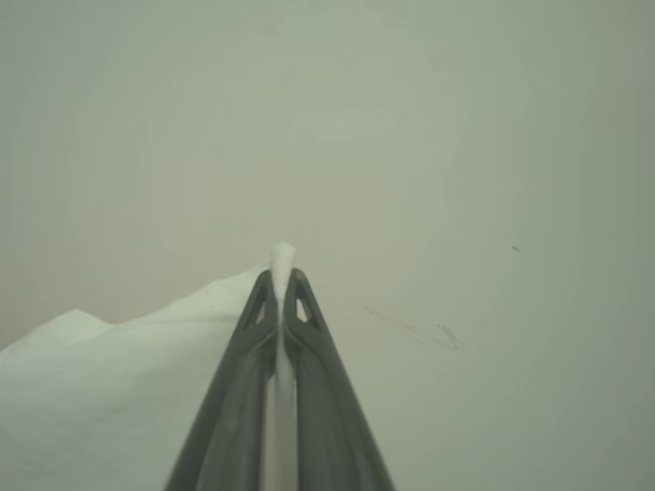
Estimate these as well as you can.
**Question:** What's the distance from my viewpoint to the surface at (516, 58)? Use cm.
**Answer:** Roughly 31.9 centimetres

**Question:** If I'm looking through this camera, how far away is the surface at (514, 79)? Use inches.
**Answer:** Roughly 12.5 inches

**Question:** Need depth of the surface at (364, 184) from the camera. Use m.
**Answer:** Roughly 0.322 metres

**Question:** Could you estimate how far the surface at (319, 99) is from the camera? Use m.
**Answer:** Roughly 0.326 metres

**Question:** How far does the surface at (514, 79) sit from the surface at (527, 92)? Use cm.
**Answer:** Roughly 1.6 centimetres

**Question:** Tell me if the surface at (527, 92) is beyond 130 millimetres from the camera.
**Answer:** Yes

